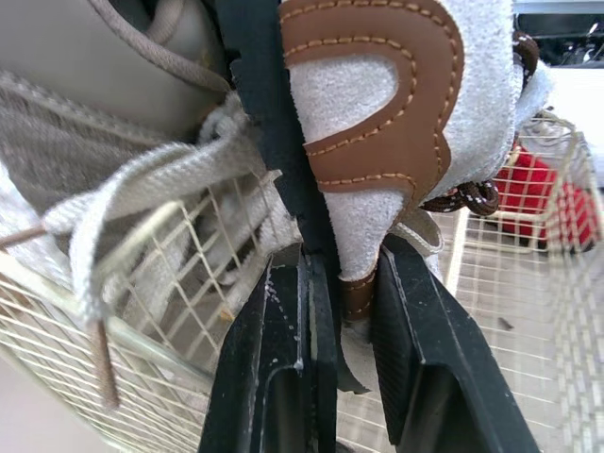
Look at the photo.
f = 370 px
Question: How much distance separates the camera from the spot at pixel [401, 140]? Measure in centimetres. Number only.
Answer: 6.5

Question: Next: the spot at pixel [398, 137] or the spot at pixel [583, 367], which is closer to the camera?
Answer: spot at pixel [398, 137]

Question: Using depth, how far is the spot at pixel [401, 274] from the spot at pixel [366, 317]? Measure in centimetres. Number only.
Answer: 1.6

